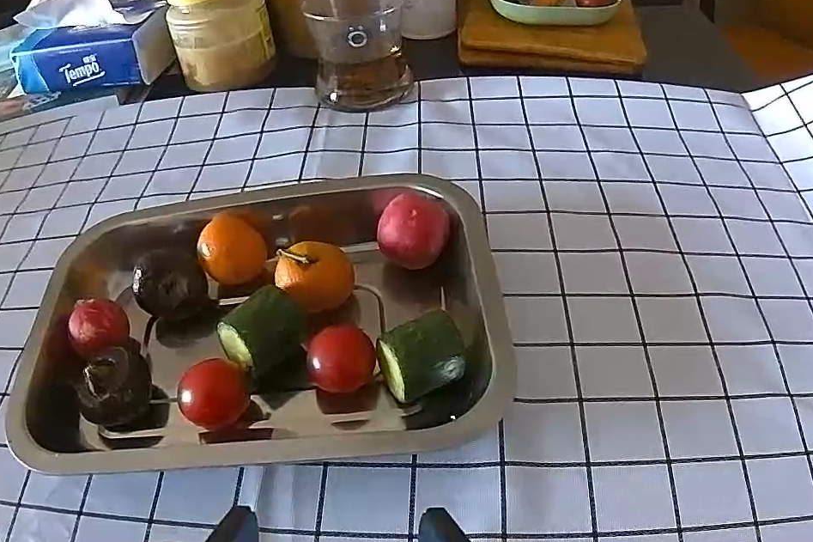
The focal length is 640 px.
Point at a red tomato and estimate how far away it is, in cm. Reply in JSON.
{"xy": [342, 350], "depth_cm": 30.7}
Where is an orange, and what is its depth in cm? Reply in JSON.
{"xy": [314, 272], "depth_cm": 33.8}
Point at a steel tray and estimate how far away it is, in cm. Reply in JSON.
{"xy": [47, 447], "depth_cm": 30.0}
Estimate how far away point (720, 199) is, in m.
0.380
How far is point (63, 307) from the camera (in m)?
0.355
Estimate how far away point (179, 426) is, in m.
0.327
